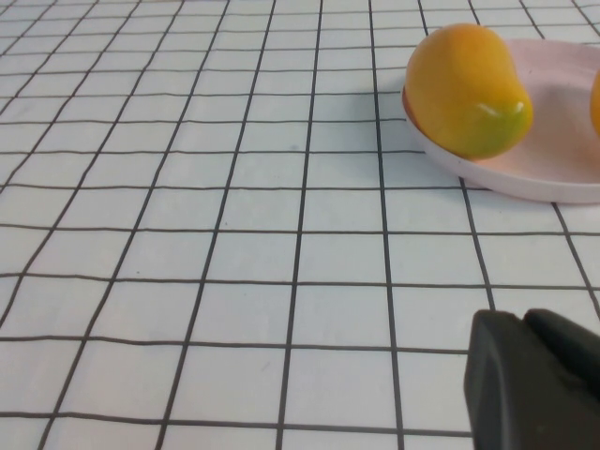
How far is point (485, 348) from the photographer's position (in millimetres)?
96

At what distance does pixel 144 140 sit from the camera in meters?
0.41

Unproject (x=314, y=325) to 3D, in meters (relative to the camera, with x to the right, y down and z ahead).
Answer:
(0.009, 0.046, 0.275)

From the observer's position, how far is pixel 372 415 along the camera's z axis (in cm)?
23.9

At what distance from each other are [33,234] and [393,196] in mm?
216

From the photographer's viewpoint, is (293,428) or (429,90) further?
(429,90)

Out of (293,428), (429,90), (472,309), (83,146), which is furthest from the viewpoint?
(83,146)

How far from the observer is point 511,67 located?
13.79 inches

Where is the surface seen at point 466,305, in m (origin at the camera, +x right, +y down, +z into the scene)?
(0.084, 0.036, 0.279)

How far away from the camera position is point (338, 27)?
532 mm

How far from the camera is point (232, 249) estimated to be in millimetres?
319

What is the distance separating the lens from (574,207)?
0.33 meters

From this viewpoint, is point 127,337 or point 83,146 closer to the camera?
point 127,337

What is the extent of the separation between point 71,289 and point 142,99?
20.2 centimetres

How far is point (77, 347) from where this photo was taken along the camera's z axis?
275 millimetres

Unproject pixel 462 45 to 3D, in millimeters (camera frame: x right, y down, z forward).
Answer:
(103, -116, 353)

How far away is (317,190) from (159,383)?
0.508 feet

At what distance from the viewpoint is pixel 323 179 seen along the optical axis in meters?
0.36

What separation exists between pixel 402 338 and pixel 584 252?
114mm

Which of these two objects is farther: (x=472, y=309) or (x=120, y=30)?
(x=120, y=30)

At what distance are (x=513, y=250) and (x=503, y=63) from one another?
12.3 cm

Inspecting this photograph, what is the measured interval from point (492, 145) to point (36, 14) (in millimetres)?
512

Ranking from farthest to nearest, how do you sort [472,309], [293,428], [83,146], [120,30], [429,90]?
[120,30] > [83,146] > [429,90] > [472,309] > [293,428]
